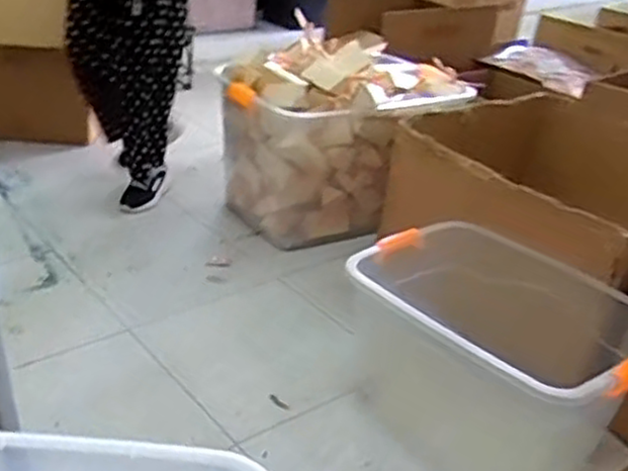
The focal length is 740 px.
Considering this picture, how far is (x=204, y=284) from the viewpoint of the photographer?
1.87 metres

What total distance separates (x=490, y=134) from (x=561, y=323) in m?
0.72

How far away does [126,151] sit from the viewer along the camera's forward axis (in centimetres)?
221.3

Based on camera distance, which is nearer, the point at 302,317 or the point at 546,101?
the point at 302,317

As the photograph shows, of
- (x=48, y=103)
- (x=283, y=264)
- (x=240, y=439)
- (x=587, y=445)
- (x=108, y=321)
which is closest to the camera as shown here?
(x=240, y=439)

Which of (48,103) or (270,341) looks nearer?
(270,341)

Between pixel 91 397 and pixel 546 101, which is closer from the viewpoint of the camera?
pixel 91 397

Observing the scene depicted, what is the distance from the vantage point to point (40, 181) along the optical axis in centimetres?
229.1

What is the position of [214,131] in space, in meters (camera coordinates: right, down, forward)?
(-0.355, -0.367, 2.630)

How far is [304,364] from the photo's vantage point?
161.8cm

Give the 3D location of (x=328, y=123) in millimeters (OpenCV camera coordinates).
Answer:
(31, -285, 1946)

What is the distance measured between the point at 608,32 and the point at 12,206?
6.475 feet

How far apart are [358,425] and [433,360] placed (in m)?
0.24

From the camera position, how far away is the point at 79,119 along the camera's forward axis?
98.32 inches

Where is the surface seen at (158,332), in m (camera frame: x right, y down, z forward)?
(-0.358, 0.222, 1.668)

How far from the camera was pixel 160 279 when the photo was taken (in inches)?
73.09

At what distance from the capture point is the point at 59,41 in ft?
7.42

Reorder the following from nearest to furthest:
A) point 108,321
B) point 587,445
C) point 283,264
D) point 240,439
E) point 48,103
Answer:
point 240,439, point 587,445, point 108,321, point 283,264, point 48,103

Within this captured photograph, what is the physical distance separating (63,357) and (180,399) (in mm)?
272

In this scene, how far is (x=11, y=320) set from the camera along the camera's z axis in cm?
165.7

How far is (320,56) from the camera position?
2.08 meters

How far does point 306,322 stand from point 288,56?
0.77 meters

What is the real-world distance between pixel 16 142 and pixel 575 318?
75.52 inches
